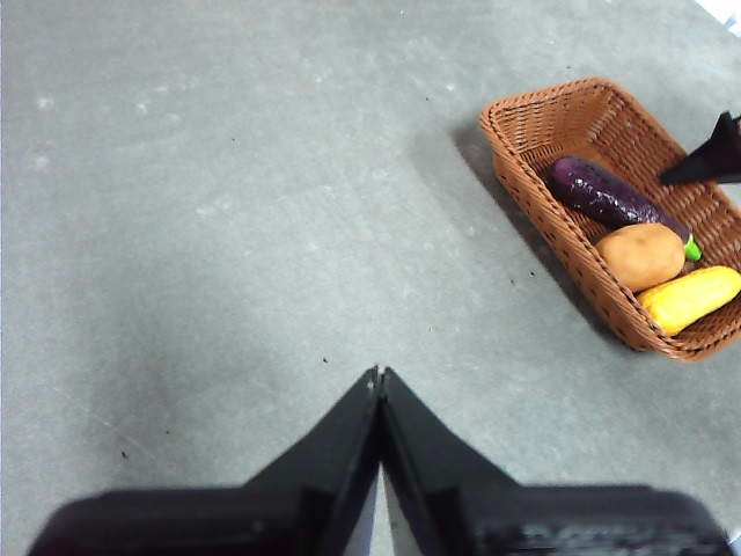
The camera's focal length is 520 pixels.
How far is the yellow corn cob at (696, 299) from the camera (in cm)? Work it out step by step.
Physical span ≈ 3.6 cm
Endpoints: (682, 275), (705, 314)
Span in pixels = sqrt((705 - 682)^2 + (314 - 275)^2) = 45 px
Distance = focal length * physical span / span in pixels = 520 * 3.6 / 45 = 41.6 cm
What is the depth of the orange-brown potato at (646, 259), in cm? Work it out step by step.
Physical span ≈ 5.7 cm
Endpoints: (629, 224), (659, 284)
Span in pixels = sqrt((659 - 629)^2 + (284 - 224)^2) = 67 px
Distance = focal length * physical span / span in pixels = 520 * 5.7 / 67 = 44.2 cm
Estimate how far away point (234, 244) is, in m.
0.443
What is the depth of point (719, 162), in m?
0.443
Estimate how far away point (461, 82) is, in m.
0.626
